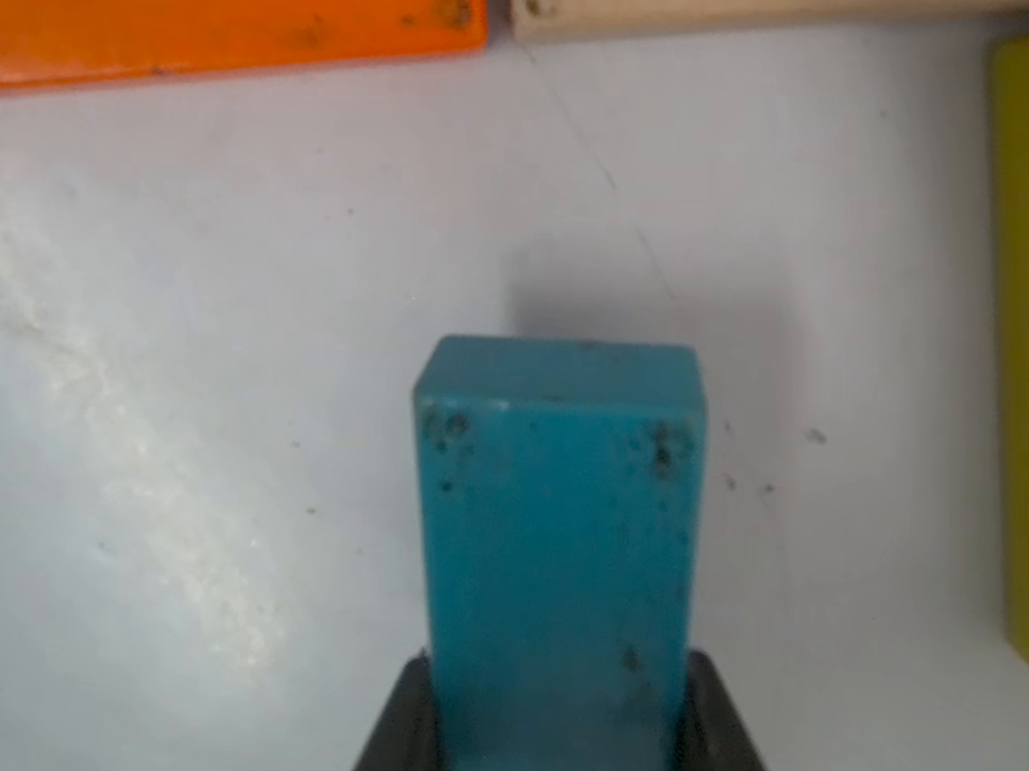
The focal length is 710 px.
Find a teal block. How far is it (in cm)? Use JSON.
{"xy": [562, 433], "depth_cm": 6.7}
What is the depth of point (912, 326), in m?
0.104
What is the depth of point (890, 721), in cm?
12.0
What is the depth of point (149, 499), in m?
0.097
